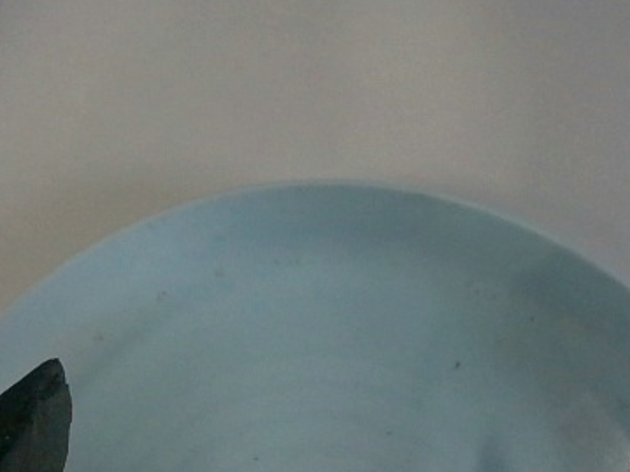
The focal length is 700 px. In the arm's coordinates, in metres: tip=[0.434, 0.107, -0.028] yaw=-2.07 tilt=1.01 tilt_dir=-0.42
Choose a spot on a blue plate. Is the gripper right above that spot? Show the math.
Blue plate: at (337, 318)
Where the gripper would land: (371, 452)
Offset right in the image ≈ -0.006 m
Offset up in the image ≈ 0.030 m
Image right, in the arm's axes = (cos(yaw), sin(yaw)) = (cos(-2.07), sin(-2.07)) = (-0.479, -0.878)
Image up, in the arm's axes = (-sin(yaw), cos(yaw)) = (0.878, -0.479)
Move = offset right × image right + offset up × image up = -0.006 × (-0.479, -0.878) + 0.030 × (0.878, -0.479) = (0.029, -0.009) m
New position = tip + move = (0.434, 0.107) + (0.029, -0.009) = (0.463, 0.098) m
Length of the move = √(0.029² + (-0.009)²) = 0.030 m
Lined up (within 0.02 m)? 0.030 ≥ 0.02, so no
